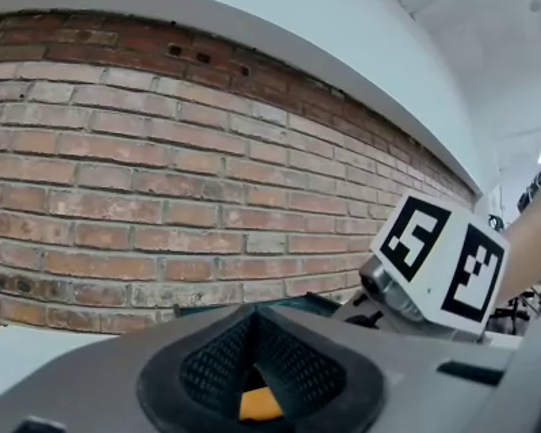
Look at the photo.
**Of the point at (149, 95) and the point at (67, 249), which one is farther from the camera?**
the point at (149, 95)

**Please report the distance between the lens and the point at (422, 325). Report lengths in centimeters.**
Depth: 11.7 centimetres.

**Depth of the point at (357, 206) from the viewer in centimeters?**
Looks like 71.1 centimetres.

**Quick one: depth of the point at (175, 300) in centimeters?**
Close to 40.3 centimetres.

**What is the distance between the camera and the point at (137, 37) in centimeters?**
35.0 centimetres.

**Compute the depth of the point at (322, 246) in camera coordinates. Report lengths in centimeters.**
About 61.8 centimetres from the camera.

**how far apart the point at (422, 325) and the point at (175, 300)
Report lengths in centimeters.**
43.5 centimetres

